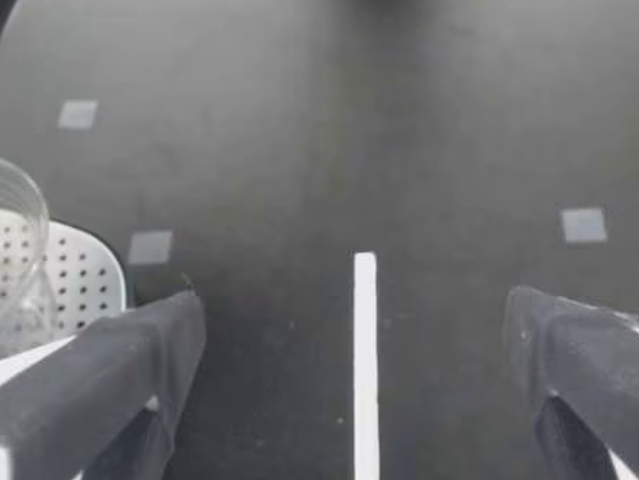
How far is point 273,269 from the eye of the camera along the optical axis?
1.440 ft

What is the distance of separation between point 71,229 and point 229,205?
3.07 inches

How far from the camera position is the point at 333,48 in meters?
0.520

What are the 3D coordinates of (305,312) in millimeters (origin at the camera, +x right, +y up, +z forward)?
(-7, -33, 423)

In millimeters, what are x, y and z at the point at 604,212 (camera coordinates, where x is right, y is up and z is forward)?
(136, 13, 438)

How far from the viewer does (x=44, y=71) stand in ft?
1.737

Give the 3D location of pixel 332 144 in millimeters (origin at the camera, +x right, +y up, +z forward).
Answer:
(7, 49, 480)

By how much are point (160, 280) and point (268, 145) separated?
0.309 ft

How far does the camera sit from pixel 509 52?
505 millimetres

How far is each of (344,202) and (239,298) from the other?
72mm

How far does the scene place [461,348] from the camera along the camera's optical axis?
0.404 m

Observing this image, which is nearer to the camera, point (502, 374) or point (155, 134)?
point (502, 374)

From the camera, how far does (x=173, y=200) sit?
47.0 cm

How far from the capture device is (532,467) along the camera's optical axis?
37.0 centimetres

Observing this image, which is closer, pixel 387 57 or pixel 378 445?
pixel 378 445

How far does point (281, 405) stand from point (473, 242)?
0.119 metres

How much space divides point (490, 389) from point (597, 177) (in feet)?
0.420

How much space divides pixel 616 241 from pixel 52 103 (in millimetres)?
308

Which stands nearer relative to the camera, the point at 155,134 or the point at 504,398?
the point at 504,398

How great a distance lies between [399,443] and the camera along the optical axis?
382 mm

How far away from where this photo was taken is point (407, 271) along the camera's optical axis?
0.430m
